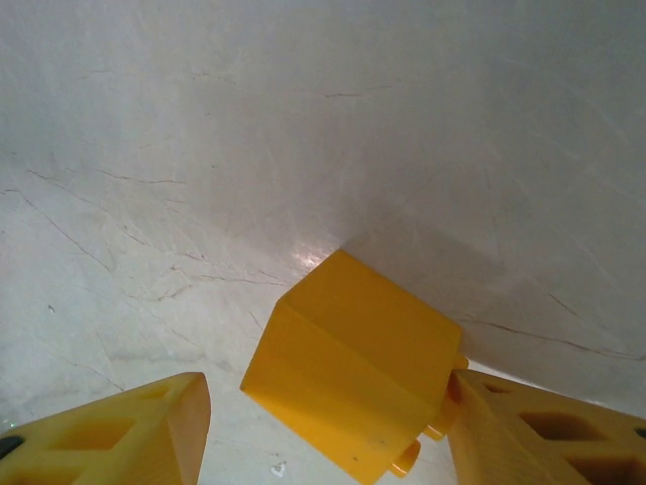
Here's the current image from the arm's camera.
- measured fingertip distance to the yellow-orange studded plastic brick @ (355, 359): 1.8 centimeters
